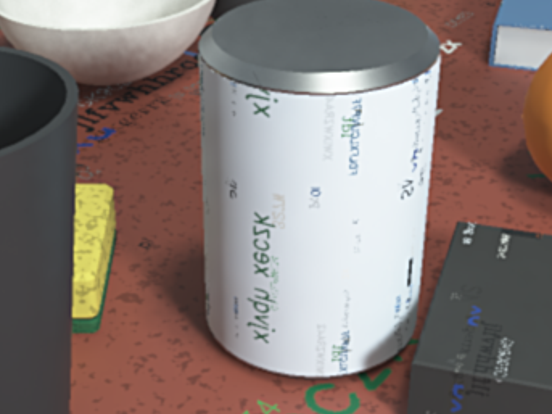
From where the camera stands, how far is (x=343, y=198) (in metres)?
0.34

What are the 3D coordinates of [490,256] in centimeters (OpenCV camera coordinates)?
(7.4, 1.7, 39.5)

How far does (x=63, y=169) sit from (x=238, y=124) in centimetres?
6.2

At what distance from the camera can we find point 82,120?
1.794 feet

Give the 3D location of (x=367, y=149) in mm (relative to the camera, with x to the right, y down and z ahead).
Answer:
(26, -17, 330)

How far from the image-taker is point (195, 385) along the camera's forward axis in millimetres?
372

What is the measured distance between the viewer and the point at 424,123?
0.34 metres

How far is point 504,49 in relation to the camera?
599 mm

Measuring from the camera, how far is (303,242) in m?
0.34

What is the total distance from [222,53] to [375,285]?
0.09m

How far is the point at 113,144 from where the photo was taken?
52.4 cm

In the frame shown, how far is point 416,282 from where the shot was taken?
377 millimetres

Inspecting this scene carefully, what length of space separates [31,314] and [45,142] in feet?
0.17
